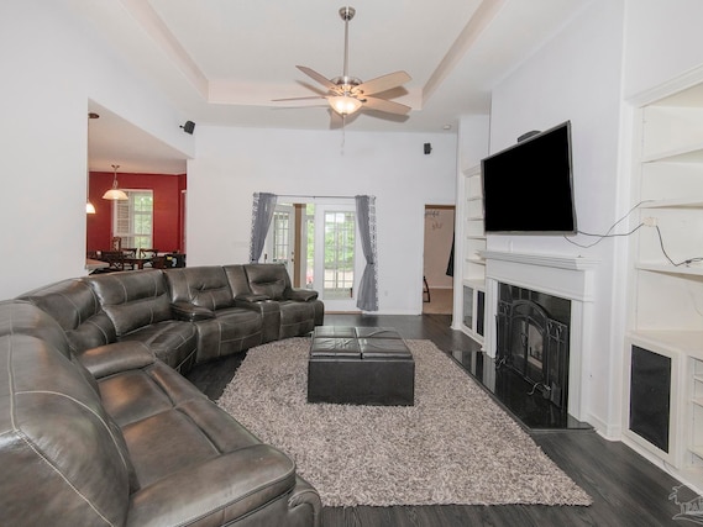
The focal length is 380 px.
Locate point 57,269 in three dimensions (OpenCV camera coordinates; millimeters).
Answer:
(-2553, 54, 3210)

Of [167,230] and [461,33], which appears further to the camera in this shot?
[167,230]

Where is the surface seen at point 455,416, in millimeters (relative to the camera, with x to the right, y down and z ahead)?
(769, 1138, 2804)

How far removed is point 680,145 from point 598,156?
1.47ft

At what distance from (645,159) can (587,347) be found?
137cm

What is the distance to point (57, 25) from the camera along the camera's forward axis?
3.05 m

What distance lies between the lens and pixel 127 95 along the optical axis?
426 centimetres

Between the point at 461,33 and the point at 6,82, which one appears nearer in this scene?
the point at 6,82

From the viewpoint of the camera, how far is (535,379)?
3.42 m

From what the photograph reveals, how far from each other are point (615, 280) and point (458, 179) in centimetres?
323

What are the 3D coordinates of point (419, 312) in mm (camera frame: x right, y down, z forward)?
(1229, 897, 6841)

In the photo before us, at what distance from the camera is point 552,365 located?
3.17 meters

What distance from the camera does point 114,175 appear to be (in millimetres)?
8524

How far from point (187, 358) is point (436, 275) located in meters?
7.80

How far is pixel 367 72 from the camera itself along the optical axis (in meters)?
4.88

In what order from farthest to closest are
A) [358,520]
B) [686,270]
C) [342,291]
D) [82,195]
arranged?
[342,291] > [82,195] > [686,270] > [358,520]

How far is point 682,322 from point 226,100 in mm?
5671

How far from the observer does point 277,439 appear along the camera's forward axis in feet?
7.94

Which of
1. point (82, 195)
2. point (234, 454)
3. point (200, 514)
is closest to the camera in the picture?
point (200, 514)

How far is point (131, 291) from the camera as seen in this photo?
3522 mm

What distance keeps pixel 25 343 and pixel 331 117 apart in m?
4.91

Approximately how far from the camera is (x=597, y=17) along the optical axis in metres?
2.84

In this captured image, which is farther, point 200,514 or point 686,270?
point 686,270
